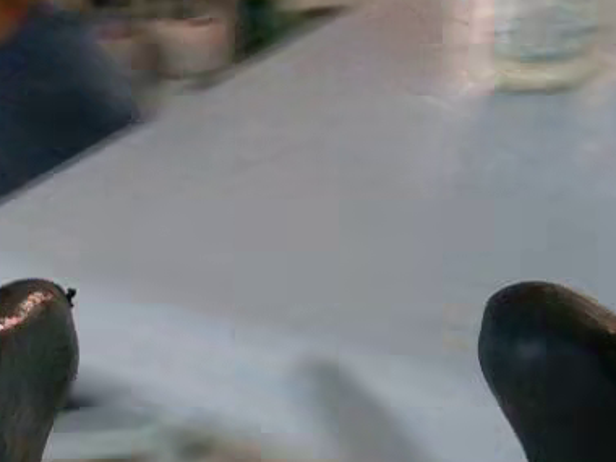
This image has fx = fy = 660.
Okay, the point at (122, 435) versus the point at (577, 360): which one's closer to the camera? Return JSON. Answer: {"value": "point at (577, 360)"}
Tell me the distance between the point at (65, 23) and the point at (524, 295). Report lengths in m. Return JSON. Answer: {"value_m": 0.821}
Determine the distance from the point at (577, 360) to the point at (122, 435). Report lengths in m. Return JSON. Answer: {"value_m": 0.710}
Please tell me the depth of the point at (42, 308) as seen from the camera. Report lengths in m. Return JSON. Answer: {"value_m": 0.086}
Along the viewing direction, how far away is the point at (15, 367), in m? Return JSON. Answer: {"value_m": 0.074}
